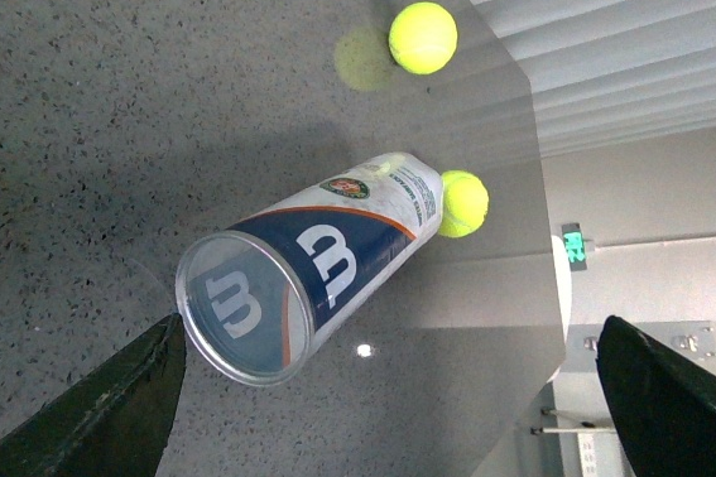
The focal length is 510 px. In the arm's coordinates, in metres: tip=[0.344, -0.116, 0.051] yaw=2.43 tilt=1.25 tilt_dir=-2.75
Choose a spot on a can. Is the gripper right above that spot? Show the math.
Can: at (304, 279)
Where the gripper would land: (26, 396)
Gap right in the picture: about 0.051 m
Gap up in the picture: about 0.044 m
Picture right, in the arm's axes = (cos(yaw), sin(yaw)) = (cos(2.43), sin(2.43)) = (-0.757, 0.653)
Picture up, in the arm's axes = (-sin(yaw), cos(yaw)) = (-0.653, -0.757)
Move = gap right * picture right + gap up * picture up = 0.051 * (-0.757, 0.653) + 0.044 * (-0.653, -0.757) = (-0.067, 0.000) m
New position = tip + move = (0.344, -0.116) + (-0.067, 0.000) = (0.277, -0.116) m
Distance to move = sqrt((-0.067)^2 + 0.000^2) = 0.067 m
Lined up (within 0.02 m)? 0.067 >= 0.02, so no
